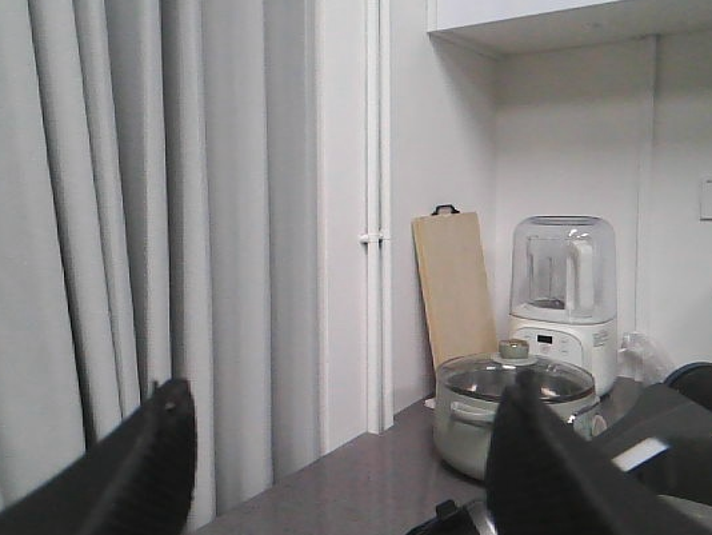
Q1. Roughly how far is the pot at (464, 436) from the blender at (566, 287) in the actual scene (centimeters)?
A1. Around 50.6 centimetres, point to point.

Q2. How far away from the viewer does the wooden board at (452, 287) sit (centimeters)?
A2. Roughly 137.6 centimetres.

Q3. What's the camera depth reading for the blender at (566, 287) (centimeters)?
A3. Its depth is about 136.5 centimetres.

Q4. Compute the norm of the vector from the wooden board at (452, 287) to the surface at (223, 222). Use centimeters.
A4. Close to 60.7 centimetres.

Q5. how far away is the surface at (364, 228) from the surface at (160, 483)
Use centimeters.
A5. I'd say 107.8 centimetres.

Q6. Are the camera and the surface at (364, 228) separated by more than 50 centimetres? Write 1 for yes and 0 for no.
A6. 1

